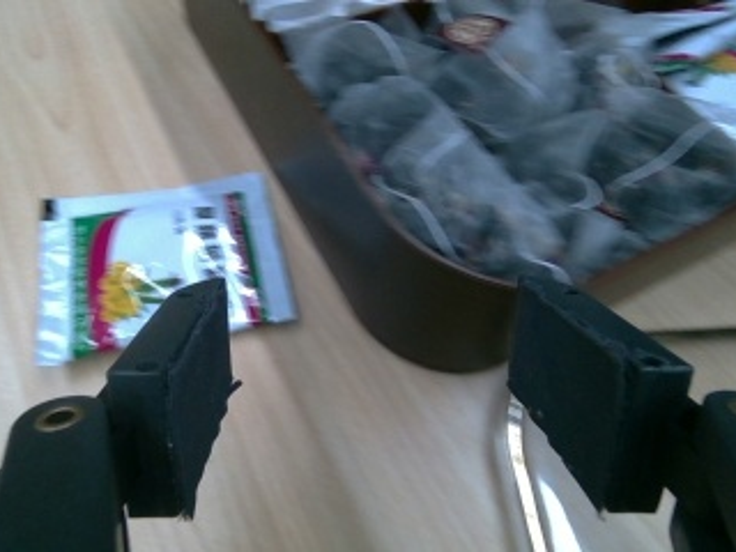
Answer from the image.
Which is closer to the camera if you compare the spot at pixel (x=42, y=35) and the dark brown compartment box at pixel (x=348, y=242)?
The dark brown compartment box at pixel (x=348, y=242).

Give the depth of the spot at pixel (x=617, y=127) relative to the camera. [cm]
16.7 centimeters.

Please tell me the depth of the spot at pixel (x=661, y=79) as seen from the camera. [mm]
181 millimeters.

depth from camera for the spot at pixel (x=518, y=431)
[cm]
16.9 centimeters.

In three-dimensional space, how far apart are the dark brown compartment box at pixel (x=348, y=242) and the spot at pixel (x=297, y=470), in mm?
72 millimeters.

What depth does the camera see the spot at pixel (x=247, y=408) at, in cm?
15.9 centimeters.

